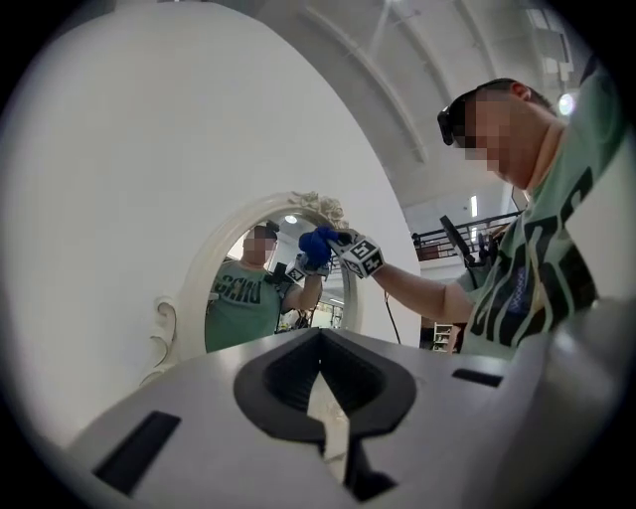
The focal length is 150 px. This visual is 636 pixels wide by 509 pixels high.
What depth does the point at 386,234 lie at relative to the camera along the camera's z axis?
96.1 cm

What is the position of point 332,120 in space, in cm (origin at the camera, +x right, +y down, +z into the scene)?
(8.5, -86.8, 77.9)

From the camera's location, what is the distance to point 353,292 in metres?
0.554

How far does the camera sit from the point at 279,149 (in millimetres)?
434

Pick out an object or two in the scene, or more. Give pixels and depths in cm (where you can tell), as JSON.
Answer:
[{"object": "mirror", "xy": [252, 289]}, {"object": "cloth", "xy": [316, 247], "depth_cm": 44.6}]

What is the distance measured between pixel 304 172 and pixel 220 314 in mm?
502

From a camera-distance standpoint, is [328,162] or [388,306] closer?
[328,162]

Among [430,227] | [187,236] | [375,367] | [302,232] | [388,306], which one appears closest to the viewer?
[375,367]

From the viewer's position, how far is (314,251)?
0.449m

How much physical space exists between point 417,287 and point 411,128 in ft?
16.509

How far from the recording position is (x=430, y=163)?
3600mm

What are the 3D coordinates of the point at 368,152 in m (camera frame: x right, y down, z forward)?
(0.427, -0.897, 1.132)

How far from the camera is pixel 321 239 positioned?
1.487 feet

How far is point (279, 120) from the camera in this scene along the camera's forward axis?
1.493 feet

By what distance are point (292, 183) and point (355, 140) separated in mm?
908

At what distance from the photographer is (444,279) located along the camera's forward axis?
3.328 m

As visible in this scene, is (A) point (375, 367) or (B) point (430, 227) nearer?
(A) point (375, 367)

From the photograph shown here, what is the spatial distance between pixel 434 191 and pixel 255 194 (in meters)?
5.867
